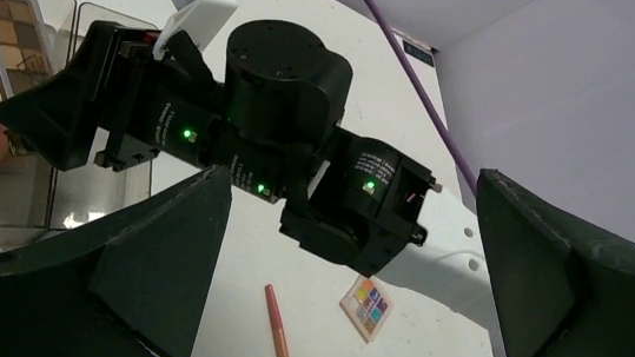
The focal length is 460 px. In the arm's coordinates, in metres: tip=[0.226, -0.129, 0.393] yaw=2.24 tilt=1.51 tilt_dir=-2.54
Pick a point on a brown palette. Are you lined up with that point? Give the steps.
Brown palette: pixel (25, 64)
Where the gripper would land if lowered straight down: (9, 327)
Error right in the picture ≈ -0.078 m, ignoring height (the point only appears right of the landing spot because of the viewpoint)
Error up in the picture ≈ 0.203 m
Picture right, in the arm's axes = (cos(yaw), sin(yaw)) = (cos(2.24), sin(2.24)) = (-0.620, 0.784)
Picture up, in the arm's axes = (-sin(yaw), cos(yaw)) = (-0.784, -0.620)
Move = error right × picture right + error up × picture up = -0.078 × (-0.620, 0.784) + 0.203 × (-0.784, -0.620) = (-0.111, -0.187) m
New position = tip + move = (0.226, -0.129) + (-0.111, -0.187) = (0.115, -0.316) m
Length of the move = √((-0.111)² + (-0.187)²) = 0.217 m
Lined up (within 0.02 m)? 0.217 ≥ 0.02, so no
